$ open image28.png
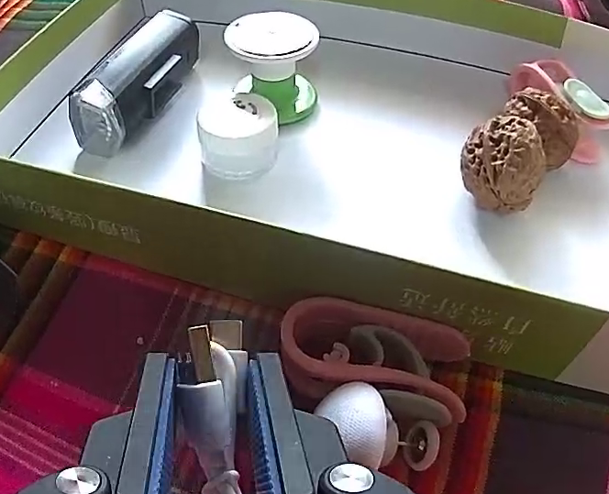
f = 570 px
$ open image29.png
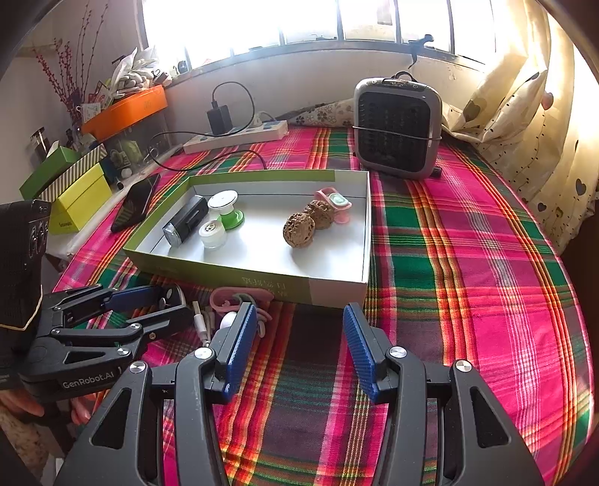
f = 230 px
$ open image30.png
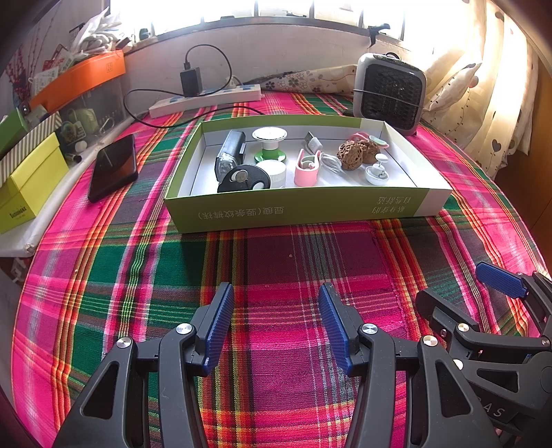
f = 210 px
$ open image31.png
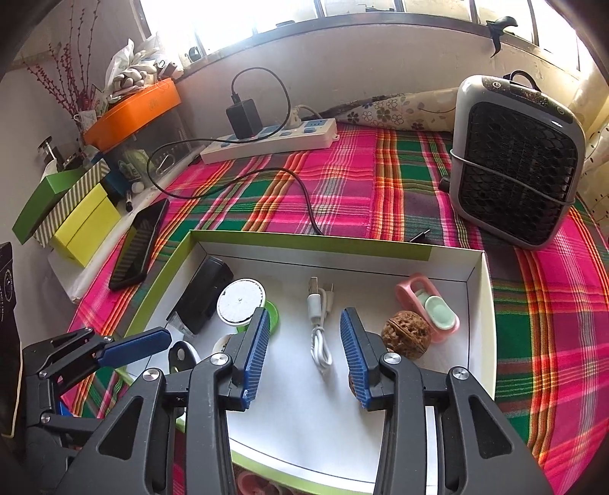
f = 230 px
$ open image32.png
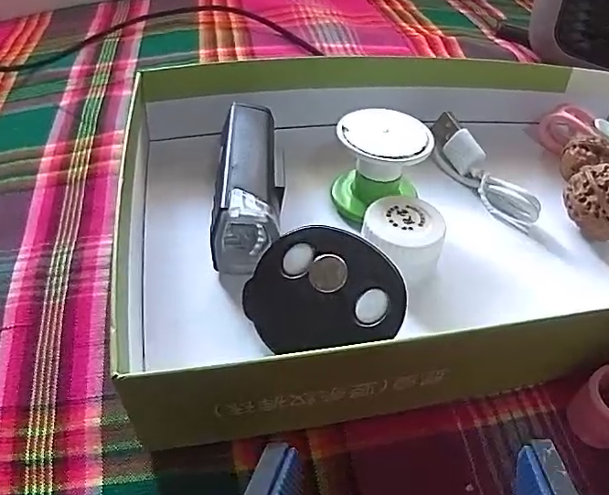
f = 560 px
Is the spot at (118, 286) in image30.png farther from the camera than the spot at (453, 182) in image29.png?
no
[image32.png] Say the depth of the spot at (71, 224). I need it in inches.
8.1 inches
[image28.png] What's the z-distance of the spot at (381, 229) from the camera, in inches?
7.0 inches
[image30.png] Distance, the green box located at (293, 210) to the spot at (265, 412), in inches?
5.1 inches
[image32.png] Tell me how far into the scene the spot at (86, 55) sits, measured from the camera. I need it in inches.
12.3 inches
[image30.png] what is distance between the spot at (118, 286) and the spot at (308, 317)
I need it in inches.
5.5 inches
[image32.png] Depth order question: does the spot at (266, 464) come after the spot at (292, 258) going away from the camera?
no
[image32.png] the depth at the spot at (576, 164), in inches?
8.6 inches
